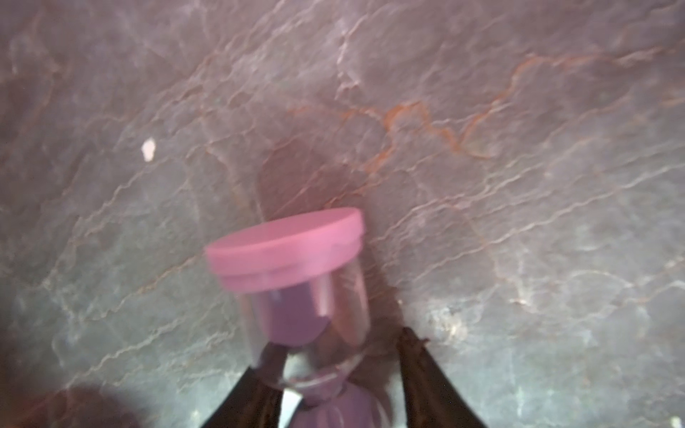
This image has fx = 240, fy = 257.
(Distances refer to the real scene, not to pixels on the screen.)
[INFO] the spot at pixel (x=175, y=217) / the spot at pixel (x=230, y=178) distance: 2.7 cm.
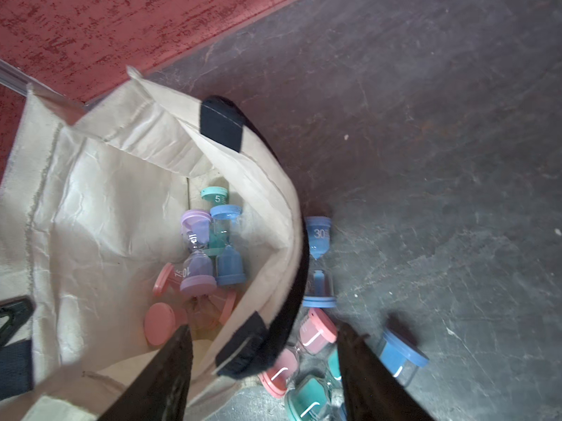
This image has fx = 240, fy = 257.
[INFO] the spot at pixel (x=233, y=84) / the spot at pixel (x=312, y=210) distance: 27.8 cm.
